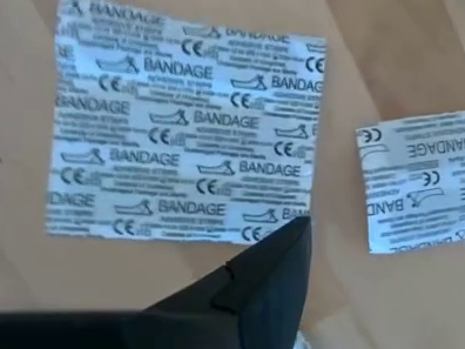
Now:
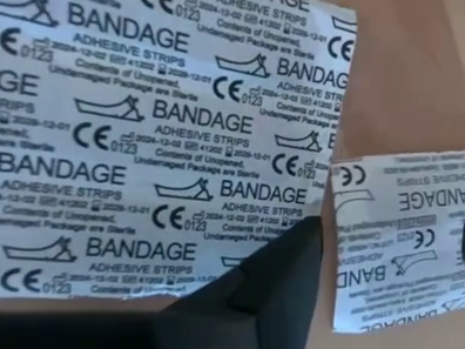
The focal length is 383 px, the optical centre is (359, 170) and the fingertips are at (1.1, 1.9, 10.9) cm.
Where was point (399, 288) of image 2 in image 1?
[416, 217]
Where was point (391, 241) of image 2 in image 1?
[405, 180]
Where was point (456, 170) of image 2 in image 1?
[451, 126]
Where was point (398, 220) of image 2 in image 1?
[408, 164]
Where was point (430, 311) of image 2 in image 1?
[446, 238]
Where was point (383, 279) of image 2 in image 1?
[402, 209]
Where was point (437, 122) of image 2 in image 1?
[443, 91]
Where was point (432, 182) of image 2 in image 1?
[432, 136]
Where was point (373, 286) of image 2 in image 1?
[395, 214]
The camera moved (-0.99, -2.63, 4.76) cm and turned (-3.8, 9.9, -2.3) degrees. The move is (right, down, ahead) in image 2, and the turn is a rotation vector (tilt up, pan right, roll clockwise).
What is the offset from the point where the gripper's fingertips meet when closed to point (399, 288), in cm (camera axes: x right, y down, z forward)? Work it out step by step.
Same point in image 1: (416, 217)
Lens distortion: small
With the camera's turn undone = (416, 217) rotated by (3.8, -9.9, 2.3) degrees = (348, 192)
Parallax in y = 192 - 288 = -96 px
Pixels from centre = 192 - 170 = 22 px
Depth = (focal length * move down - pixels from centre * move ahead) / parallax = (383 * (-2.63) - 22 * 4.76) / (-96) = (-1007.29 - 104.72) / (-96) = -1112.01 / (-96) = 11.6 cm
Right of the camera = (x - centre x) * depth / focal length = (399 - 359) * 11.6 / 383 = 1.2 cm
Down from the camera = (y - centre y) * depth / focal length = (288 - 170) * 11.6 / 383 = 3.6 cm
Offset = (right, down, depth) - fingertips = (1.2, 3.6, 11.6) - (1.1, 1.9, 10.9) = (0.1, 1.7, 0.7) cm
If I closed now, would that point be between the fingertips? no
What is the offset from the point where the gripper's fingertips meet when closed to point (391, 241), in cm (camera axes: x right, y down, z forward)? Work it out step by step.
Same point in image 1: (405, 180)
Lens distortion: small
With the camera's turn undone = (405, 180) rotated by (3.8, -9.9, 2.3) degrees = (339, 155)
Parallax in y = 155 - 241 = -86 px
Pixels from centre = 155 - 170 = -15 px
Depth = (focal length * move down - pixels from centre * move ahead) / parallax = (383 * (-2.63) - (-15) * 4.76) / (-86) = (-1007.29 - (-71.4)) / (-86) = -935.89 / (-86) = 10.9 cm
Right of the camera = (x - centre x) * depth / focal length = (391 - 359) * 10.9 / 383 = 0.9 cm
Down from the camera = (y - centre y) * depth / focal length = (241 - 170) * 10.9 / 383 = 2.0 cm
Offset = (right, down, depth) - fingertips = (0.9, 2.0, 10.9) - (1.1, 1.9, 10.9) = (-0.2, 0.1, 0.0) cm
If I closed now, would that point be between the fingertips? yes
